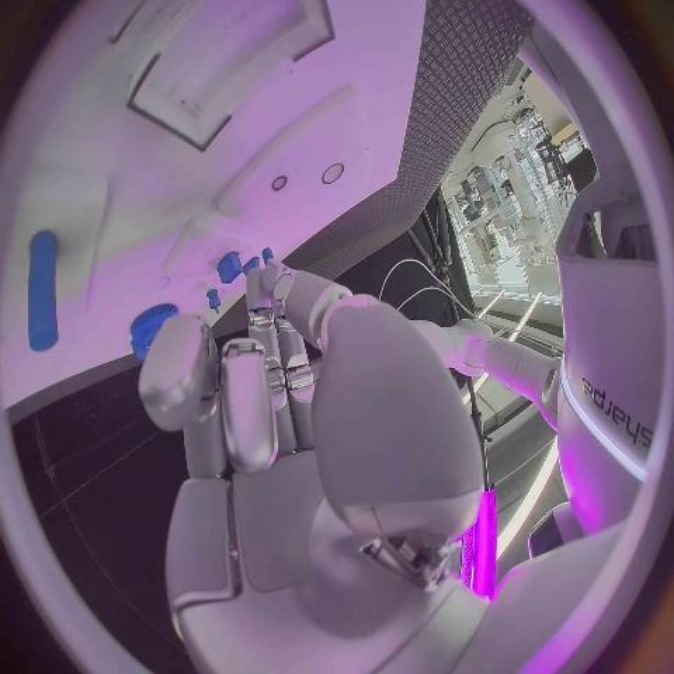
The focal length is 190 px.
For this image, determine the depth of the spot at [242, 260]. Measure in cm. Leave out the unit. 18.8
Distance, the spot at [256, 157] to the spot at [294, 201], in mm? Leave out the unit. 66
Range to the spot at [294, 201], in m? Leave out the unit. 0.156
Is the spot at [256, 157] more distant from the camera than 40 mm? Yes.
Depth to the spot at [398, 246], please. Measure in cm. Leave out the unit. 65.1
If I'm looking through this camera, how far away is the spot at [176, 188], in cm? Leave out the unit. 7.4
